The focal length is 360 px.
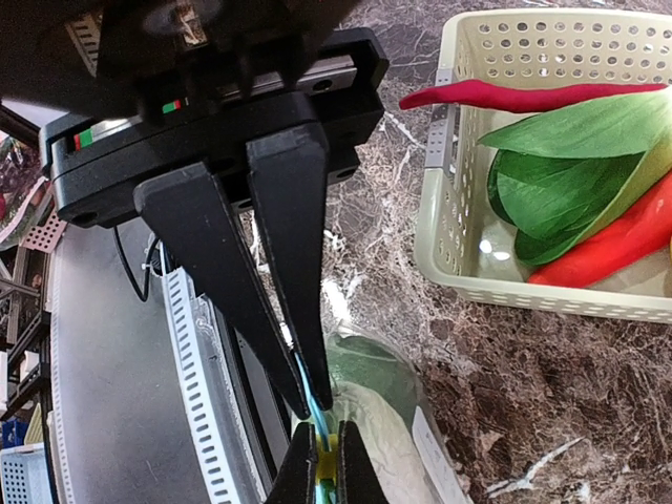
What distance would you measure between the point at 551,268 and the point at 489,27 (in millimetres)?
183

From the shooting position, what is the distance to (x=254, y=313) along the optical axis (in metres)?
0.088

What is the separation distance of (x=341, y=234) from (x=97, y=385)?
1.330 feet

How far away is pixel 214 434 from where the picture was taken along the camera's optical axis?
0.295 meters

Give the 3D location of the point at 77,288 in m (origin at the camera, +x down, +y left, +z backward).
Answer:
(0.062, 0.436, -0.525)

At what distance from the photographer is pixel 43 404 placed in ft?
1.597

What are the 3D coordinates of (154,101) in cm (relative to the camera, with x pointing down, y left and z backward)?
(-3.7, 4.2, -7.5)

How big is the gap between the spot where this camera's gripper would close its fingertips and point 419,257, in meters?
0.107

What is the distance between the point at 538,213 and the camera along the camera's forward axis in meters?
0.186

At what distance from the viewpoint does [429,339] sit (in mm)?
240

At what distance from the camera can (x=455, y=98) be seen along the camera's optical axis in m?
0.191

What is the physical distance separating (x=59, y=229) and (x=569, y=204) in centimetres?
84.9

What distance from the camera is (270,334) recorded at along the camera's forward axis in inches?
3.54

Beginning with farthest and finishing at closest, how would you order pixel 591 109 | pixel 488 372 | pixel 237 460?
pixel 237 460
pixel 488 372
pixel 591 109

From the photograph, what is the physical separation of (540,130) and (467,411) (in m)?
0.181

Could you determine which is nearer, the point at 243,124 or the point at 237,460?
the point at 243,124

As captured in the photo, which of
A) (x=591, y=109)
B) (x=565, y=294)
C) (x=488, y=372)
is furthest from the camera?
(x=488, y=372)

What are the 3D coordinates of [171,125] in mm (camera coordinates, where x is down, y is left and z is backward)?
(-30, 37, -76)

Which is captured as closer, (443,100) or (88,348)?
(443,100)

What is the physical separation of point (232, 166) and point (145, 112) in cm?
2.6

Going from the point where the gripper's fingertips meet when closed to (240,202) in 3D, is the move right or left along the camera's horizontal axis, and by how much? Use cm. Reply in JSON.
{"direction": "left", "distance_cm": 2.3}

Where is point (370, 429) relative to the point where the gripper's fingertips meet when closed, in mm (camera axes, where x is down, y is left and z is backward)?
(8, -15, -17)

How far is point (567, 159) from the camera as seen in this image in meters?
0.174

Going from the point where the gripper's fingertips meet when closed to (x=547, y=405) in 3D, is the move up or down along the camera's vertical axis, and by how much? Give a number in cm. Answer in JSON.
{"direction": "down", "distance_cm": 4.6}

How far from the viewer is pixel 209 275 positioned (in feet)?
0.272

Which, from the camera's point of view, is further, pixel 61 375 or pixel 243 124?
pixel 61 375

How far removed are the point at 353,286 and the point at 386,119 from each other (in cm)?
16.3
